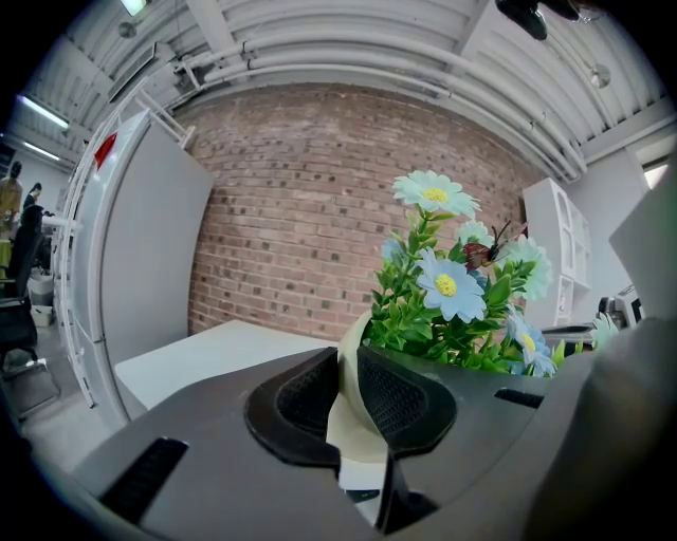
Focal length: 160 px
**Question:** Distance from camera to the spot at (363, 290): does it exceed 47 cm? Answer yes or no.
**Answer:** yes

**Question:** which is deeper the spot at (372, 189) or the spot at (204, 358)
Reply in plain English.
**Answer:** The spot at (372, 189), it's more distant.

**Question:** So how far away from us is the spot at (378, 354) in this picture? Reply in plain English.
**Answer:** Depth: 8.3 cm.

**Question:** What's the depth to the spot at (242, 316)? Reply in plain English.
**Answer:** It's roughly 74.6 cm from the lens.

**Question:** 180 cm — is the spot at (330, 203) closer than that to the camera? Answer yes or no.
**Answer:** yes

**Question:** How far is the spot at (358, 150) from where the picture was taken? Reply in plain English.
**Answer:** 77.9 cm.

